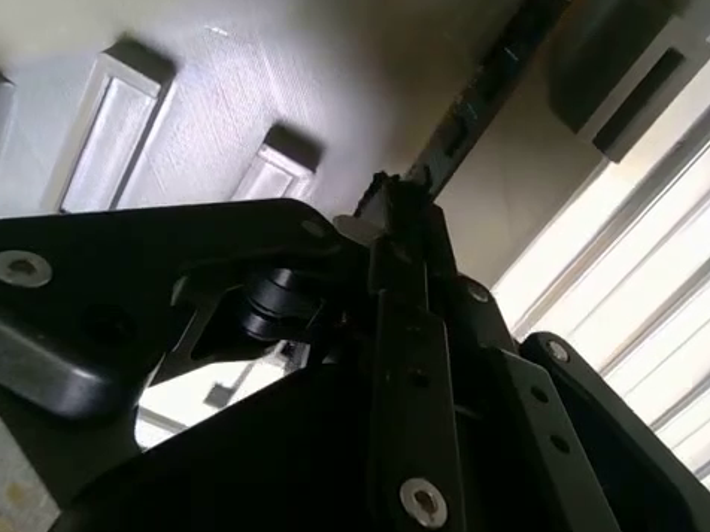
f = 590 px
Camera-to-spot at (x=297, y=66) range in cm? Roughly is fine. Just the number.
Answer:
16
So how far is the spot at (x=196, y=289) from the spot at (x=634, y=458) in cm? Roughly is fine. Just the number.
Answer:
7
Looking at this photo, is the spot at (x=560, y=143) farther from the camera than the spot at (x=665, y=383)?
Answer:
No.
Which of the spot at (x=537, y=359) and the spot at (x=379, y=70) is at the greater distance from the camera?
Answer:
spot at (x=379, y=70)
